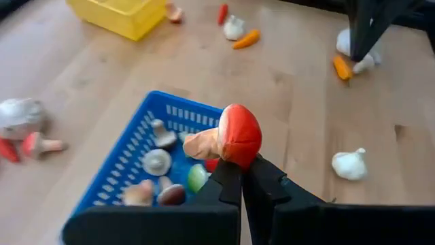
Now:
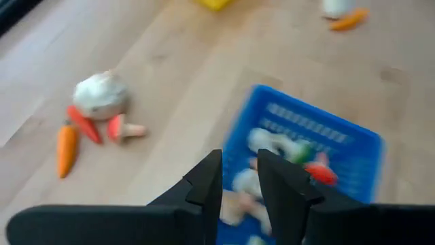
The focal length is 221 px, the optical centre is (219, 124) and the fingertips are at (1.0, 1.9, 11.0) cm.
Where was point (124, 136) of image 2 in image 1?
[41, 151]
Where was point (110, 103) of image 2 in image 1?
[25, 122]
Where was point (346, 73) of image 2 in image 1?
[244, 80]
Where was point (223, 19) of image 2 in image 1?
[144, 47]
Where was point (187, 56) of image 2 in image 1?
[108, 80]
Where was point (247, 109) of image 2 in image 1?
[139, 109]
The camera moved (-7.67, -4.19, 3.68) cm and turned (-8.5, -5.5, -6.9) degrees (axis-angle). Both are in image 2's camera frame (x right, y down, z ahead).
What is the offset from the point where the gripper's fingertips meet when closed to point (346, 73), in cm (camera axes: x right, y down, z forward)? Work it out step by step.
Match in image 1: (244, 80)
Lens distortion: small
Corrected for the turn = (244, 80) rotated by (8.5, 5.5, 6.9) degrees = (275, 48)
Shift in x = 275 - 346 = -71 px
Pixels from centre = 275 - 219 = 56 px
Depth = (focal length * move right - pixels from centre * move ahead) / shift = (221 * (-7.67) - 56 * 3.68) / (-71) = (-1695.07 - 206.08) / (-71) = -1901.15 / (-71) = 26.8 cm
Right of the camera: about 15.5 cm
Down from the camera: about -6.4 cm
Offset = (right, down, depth) - fingertips = (15.5, -6.4, 26.8) - (1.0, 1.9, 11.0) = (14.5, -8.3, 15.8) cm
Between the fingers? no
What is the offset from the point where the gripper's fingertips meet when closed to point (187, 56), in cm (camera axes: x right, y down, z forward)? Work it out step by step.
Match in image 1: (108, 80)
Lens distortion: small
Corrected for the turn = (108, 80) rotated by (8.5, 5.5, 6.9) degrees = (137, 35)
Shift in x = 137 - 187 = -50 px
Pixels from centre = 137 - 219 = -82 px
Depth = (focal length * move right - pixels from centre * move ahead) / shift = (221 * (-7.67) - (-82) * 3.68) / (-50) = (-1695.07 - (-301.76)) / (-50) = -1393.31 / (-50) = 27.9 cm
Right of the camera = (x - centre x) * depth / focal length = (187 - 219) * 27.9 / 221 = -4.0 cm
Down from the camera = (y - centre y) * depth / focal length = (56 - 124) * 27.9 / 221 = -8.6 cm
Offset = (right, down, depth) - fingertips = (-4.0, -8.6, 27.9) - (1.0, 1.9, 11.0) = (-5.0, -10.5, 16.9) cm
Between the fingers? no
